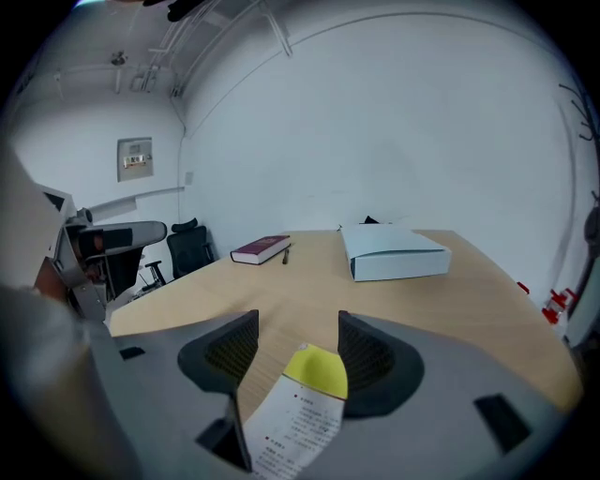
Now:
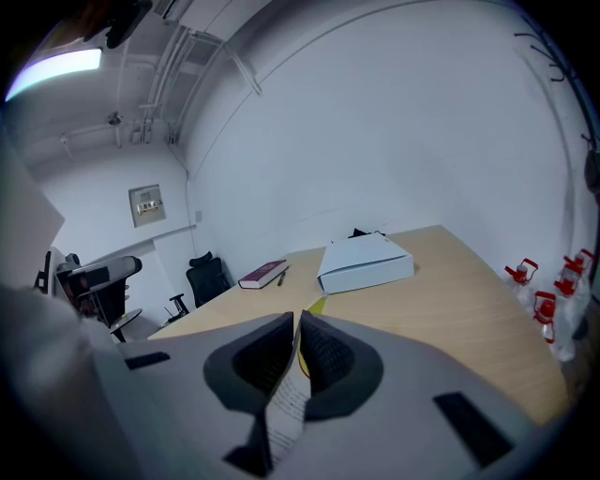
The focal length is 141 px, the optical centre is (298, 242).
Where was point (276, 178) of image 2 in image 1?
[288, 146]
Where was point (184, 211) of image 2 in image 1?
[174, 170]
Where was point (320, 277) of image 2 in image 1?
[354, 259]
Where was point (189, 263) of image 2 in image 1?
[172, 229]
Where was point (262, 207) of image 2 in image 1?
[264, 176]
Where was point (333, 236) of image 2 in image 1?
[340, 220]
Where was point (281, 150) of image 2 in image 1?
[301, 116]
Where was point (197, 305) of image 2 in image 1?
[175, 275]
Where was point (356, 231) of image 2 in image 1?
[368, 218]
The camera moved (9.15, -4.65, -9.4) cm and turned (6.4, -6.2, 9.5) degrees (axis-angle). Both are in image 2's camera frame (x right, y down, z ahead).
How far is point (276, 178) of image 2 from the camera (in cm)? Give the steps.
In image 1: (288, 146)
Lens distortion: too large to triangulate
Estimated depth ≈ 94.1 cm
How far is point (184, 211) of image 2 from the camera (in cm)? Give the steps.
In image 1: (174, 170)
Lens distortion: too large to triangulate
Estimated depth ≈ 172.0 cm
